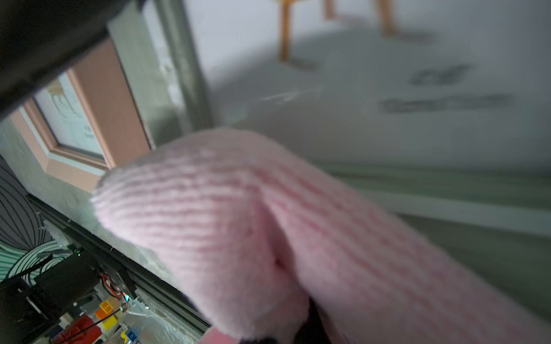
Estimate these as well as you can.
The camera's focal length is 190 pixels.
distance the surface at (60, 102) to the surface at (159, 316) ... 31.7cm.
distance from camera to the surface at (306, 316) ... 6.3cm.
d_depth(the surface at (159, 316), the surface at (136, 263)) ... 4.8cm.
